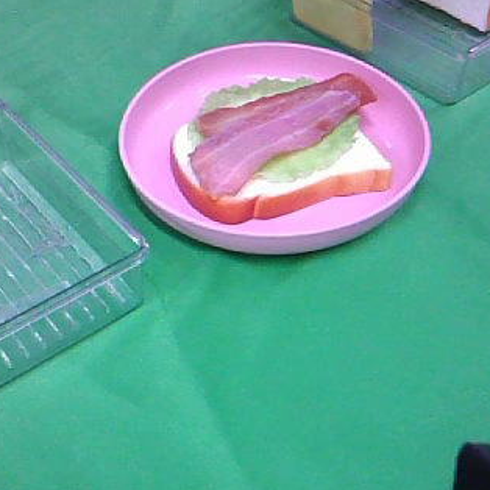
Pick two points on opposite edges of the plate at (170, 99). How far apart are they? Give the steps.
True size: about 20.7 cm
Edge pixels: (120, 148), (429, 148)
Size in the image = 429 - 120 = 309 px
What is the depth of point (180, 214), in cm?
48.0
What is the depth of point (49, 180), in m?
0.51
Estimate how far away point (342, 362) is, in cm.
43.6
